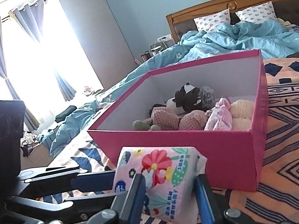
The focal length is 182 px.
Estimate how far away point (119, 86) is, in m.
1.254
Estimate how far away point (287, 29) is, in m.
1.098
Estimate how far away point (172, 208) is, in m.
0.112
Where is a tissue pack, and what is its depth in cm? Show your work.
Location: (161, 179)
Opposite edges: (155, 217), (162, 147)
Size in the image = √((162 − 155)² + (217 − 147)²) = 70 px
True size ≈ 5.0 cm
Depth = focal length × true size / size in the image = 182 × 5.0 / 70 = 13.0 cm
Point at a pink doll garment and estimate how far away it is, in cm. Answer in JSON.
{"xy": [220, 117], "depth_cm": 25.4}
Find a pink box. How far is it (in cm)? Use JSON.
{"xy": [230, 158], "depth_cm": 18.5}
